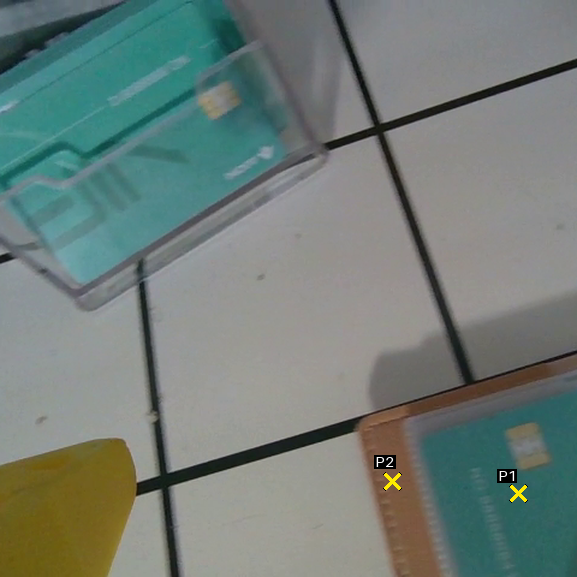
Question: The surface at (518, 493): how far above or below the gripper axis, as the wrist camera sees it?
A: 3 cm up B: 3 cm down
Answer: B

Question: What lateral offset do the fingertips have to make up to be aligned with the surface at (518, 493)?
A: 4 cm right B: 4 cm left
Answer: A

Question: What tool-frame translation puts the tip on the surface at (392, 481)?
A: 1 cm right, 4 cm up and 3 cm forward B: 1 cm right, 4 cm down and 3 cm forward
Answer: B

